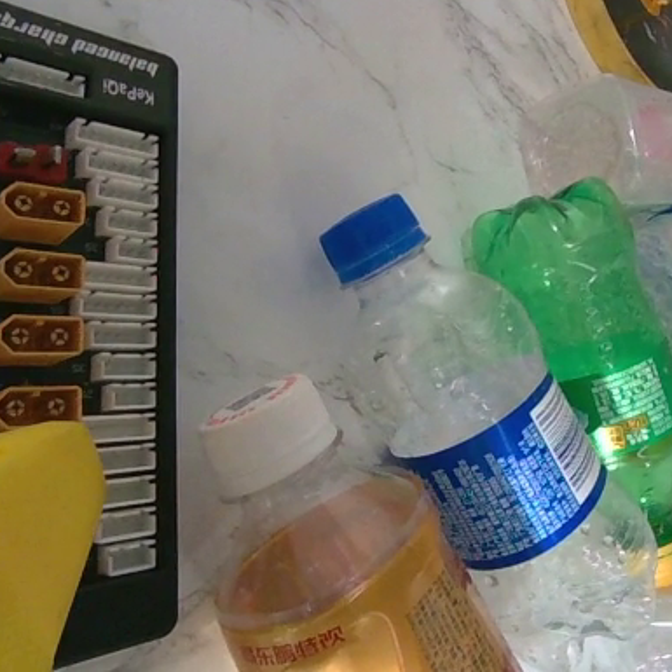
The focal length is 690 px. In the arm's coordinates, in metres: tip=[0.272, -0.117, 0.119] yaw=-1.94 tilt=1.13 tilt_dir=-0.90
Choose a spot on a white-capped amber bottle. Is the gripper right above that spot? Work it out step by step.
White-capped amber bottle: pixel (325, 576)
Where the gripper would land: (145, 479)
Gap right in the image ≈ 0.030 m
Gap up in the image ≈ -0.019 m
Image right, in the arm's axes = (cos(yaw), sin(yaw)) = (cos(-1.94), sin(-1.94)) = (-0.361, -0.933)
Image up, in the arm's axes = (-sin(yaw), cos(yaw)) = (0.933, -0.361)
Move = gap right × image right + gap up × image up = 0.030 × (-0.361, -0.933) + (-0.019) × (0.933, -0.361) = (-0.029, -0.021) m
Target = tip + move = (0.272, -0.117) + (-0.029, -0.021) = (0.243, -0.138) m
Length of the move = √((-0.029)² + (-0.021)²) = 0.036 m
Lined up (within 0.02 m)? 0.036 ≥ 0.02, so no
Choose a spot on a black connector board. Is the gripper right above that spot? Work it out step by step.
Black connector board: pixel (37, 236)
Where the gripper would land: (145, 479)
Gap right in the image ≈ -0.034 m
Gap up in the image ≈ 0.049 m
Image right, in the arm's axes = (cos(yaw), sin(yaw)) = (cos(-1.94), sin(-1.94)) = (-0.361, -0.933)
Image up, in the arm's axes = (-sin(yaw), cos(yaw)) = (0.933, -0.361)
Move = gap right × image right + gap up × image up = -0.034 × (-0.361, -0.933) + 0.049 × (0.933, -0.361) = (0.058, 0.014) m
Target = tip + move = (0.272, -0.117) + (0.058, 0.014) = (0.330, -0.103) m
Length of the move = √(0.058² + 0.014²) = 0.060 m
Lined up (within 0.02 m)? 0.060 ≥ 0.02, so no
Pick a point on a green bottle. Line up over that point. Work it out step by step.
Green bottle: pixel (596, 306)
Where the gripper would land: (145, 479)
Gap right in the image ≈ 0.142 m
Gap up in the image ≈ 0.067 m
Image right, in the arm's axes = (cos(yaw), sin(yaw)) = (cos(-1.94), sin(-1.94)) = (-0.361, -0.933)
Image up, in the arm's axes = (-sin(yaw), cos(yaw)) = (0.933, -0.361)
Move = gap right × image right + gap up × image up = 0.142 × (-0.361, -0.933) + 0.067 × (0.933, -0.361) = (0.011, -0.157) m
Target = tip + move = (0.272, -0.117) + (0.011, -0.157) = (0.283, -0.274) m
Length of the move = √(0.011² + (-0.157)²) = 0.157 m
Already lined up (within 0.02 m)? 0.157 ≥ 0.02, so no
